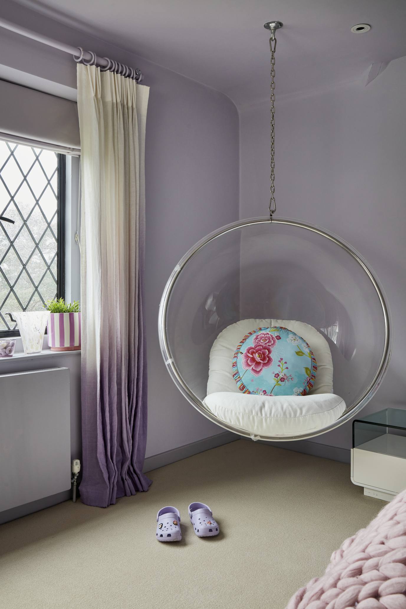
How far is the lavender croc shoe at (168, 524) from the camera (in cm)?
214.3
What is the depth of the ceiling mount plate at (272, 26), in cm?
240.0
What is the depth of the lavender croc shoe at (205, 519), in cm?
218.6
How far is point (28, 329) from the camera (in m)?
2.430
